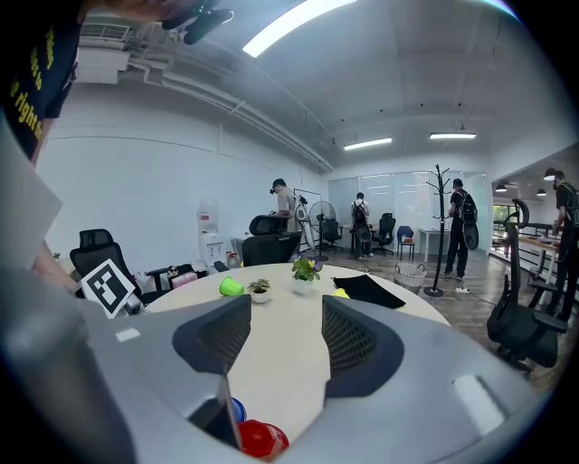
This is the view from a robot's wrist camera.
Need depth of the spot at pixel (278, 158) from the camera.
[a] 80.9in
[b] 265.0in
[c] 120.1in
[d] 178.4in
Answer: c
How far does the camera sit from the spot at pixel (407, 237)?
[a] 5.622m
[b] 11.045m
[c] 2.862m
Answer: c
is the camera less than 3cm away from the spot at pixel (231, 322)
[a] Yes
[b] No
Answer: b
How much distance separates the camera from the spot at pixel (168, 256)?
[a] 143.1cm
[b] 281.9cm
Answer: a
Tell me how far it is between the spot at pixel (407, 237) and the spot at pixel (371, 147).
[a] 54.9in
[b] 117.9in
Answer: b
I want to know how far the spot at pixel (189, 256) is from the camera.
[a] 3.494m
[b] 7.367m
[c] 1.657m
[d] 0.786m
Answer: c
